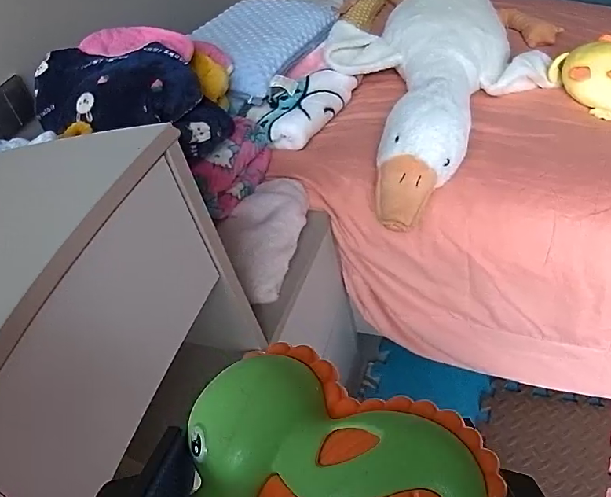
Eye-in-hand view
Checking the spot at column 220, row 477 against the spot at column 197, row 5, the farther from the camera turns out to be the spot at column 197, row 5.
The depth of the spot at column 143, row 390 is 39.1 cm.
By my estimate, the spot at column 279, row 129 is 81.2 cm from the camera.
The picture puts the spot at column 443, row 399 at a depth of 94.1 cm.
Looking at the spot at column 453, row 297 and the spot at column 247, row 460, the camera sits closer to the spot at column 247, row 460.
A string stretched from the spot at column 143, row 390 to the spot at column 197, row 5 would measure 109.3 cm.
